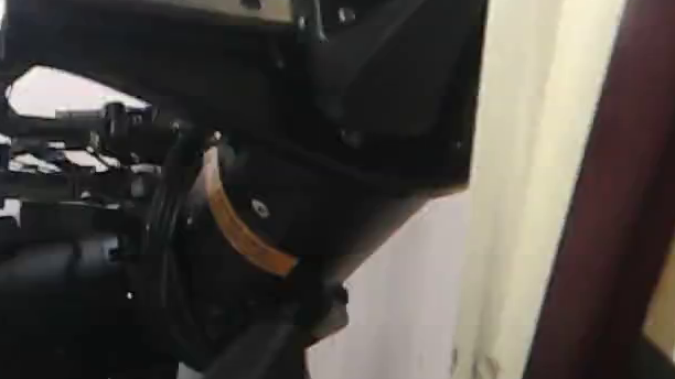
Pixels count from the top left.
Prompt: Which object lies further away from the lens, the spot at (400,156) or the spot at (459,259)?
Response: The spot at (459,259)

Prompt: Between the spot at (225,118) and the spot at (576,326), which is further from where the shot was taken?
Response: The spot at (225,118)

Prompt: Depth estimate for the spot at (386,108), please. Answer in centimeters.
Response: Approx. 22.5 cm

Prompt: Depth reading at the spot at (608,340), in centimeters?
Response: Approx. 9.4 cm

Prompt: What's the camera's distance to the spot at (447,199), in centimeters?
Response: Approx. 55.9 cm

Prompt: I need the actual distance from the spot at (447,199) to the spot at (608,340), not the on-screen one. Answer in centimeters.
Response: Approx. 46.7 cm

